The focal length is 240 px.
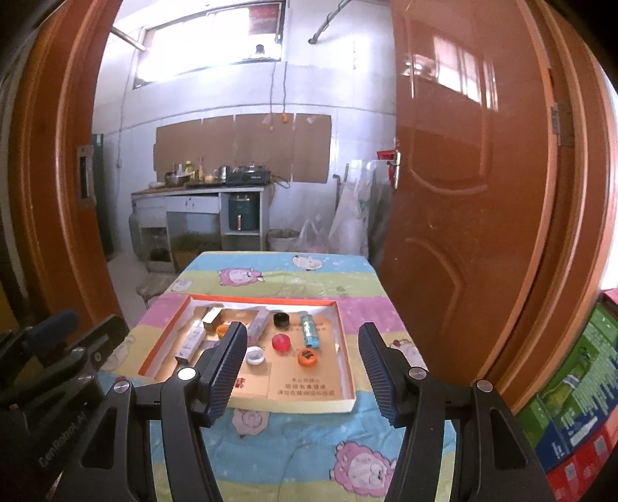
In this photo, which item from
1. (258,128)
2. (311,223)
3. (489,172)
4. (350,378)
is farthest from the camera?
(258,128)

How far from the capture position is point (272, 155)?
1.996 m

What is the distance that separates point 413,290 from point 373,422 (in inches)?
27.99

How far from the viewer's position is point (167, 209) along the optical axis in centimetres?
167.1

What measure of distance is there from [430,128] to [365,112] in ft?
4.905

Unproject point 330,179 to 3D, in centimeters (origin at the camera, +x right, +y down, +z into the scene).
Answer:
(23.3, -77.7, 207.9)

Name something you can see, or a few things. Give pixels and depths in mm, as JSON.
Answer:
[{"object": "white cap", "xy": [254, 355], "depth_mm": 337}, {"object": "pastel cartoon cloth", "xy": [278, 278], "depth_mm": 595}, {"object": "red cap", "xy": [280, 343], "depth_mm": 364}, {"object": "shallow cardboard tray", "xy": [342, 348], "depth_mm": 356}, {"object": "orange-black cap", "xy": [308, 358], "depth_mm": 337}, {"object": "blue lighter", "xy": [309, 329], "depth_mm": 398}]

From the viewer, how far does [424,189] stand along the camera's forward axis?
2.512 ft

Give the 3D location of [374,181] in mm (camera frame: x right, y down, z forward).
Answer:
(649, -772, 2059)

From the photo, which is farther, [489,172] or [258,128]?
[258,128]

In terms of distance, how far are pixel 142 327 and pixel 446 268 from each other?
81.0 cm

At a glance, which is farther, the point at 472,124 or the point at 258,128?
the point at 258,128

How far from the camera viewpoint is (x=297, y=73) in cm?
168.4

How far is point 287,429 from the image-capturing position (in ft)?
0.783

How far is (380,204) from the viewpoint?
5.449 ft

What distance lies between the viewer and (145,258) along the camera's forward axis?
190.6 cm

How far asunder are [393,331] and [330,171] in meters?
1.910

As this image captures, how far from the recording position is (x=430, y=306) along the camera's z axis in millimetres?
733
